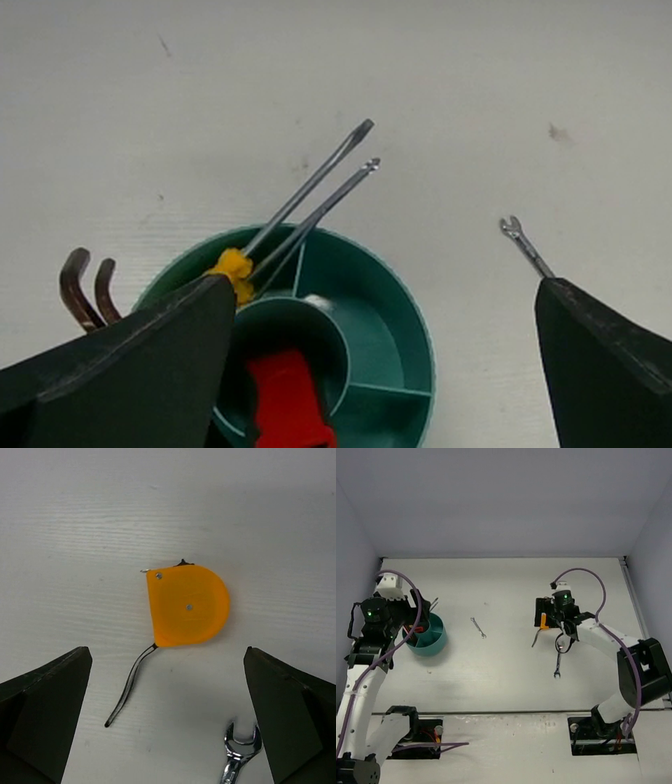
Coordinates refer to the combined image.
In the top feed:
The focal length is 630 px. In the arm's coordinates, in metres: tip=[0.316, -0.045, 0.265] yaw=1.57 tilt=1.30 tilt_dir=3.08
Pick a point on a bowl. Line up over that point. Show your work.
Bowl: pixel (427, 376)
Going straight down, the gripper lands at: (330, 384)
Gap right in the picture ~ 0.051 m
Gap up in the picture ~ 0.010 m
Picture right, in the arm's axes = (cos(yaw), sin(yaw)) = (cos(1.57), sin(1.57)) = (0.001, 1.000)
Picture up, in the arm's axes = (-sin(yaw), cos(yaw)) = (-1.000, 0.001)
Move = gap right * picture right + gap up * picture up = 0.051 * (0.001, 1.000) + 0.010 * (-1.000, 0.001) = (-0.010, 0.051) m
Target = tip + move = (0.316, -0.045) + (-0.010, 0.051) = (0.306, 0.006) m
Length of the move = sqrt((-0.010)**2 + 0.051**2) = 0.052 m
Lined up already (within 0.02 m)? 0.052 >= 0.02, so no
